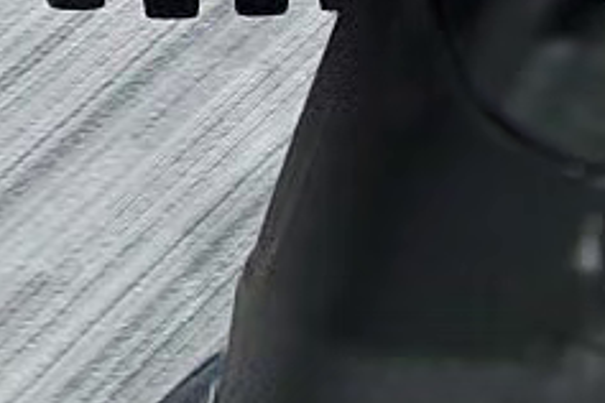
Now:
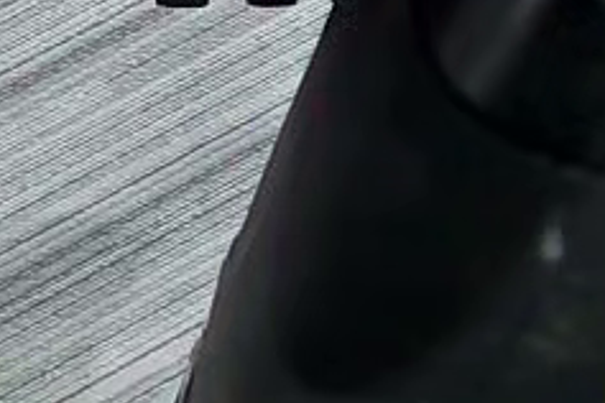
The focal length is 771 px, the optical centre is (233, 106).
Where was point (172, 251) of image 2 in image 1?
hidden
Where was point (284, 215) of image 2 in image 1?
on the gripper
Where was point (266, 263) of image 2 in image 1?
on the gripper
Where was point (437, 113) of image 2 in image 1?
on the gripper
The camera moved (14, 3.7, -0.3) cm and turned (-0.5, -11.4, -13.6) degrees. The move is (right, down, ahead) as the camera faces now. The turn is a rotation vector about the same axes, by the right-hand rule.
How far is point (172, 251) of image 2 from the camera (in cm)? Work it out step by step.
In image 1: hidden, so can't triangulate
Estimated depth ≈ 58.9 cm
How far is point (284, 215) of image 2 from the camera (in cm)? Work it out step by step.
In image 1: it moves with the camera, so can't triangulate
Estimated depth ≈ 6.7 cm
